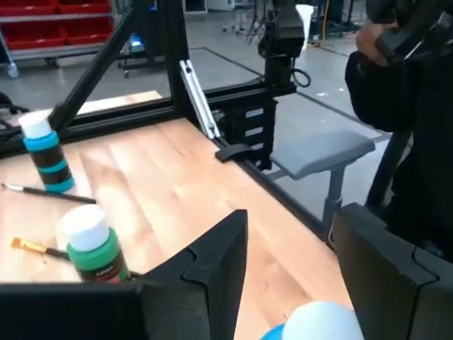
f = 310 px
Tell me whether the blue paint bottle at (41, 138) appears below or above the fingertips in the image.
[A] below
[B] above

B

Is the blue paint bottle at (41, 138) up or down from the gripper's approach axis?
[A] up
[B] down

B

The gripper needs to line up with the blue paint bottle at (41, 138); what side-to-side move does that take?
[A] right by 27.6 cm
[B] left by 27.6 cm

B

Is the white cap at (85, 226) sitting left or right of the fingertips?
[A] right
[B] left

B

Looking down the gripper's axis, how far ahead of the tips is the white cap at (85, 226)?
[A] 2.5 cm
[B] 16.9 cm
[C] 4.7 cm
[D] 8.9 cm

D

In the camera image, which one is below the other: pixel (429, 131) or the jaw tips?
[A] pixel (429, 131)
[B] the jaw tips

B

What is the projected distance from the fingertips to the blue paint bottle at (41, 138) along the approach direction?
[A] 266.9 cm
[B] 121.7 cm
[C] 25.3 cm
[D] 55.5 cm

C

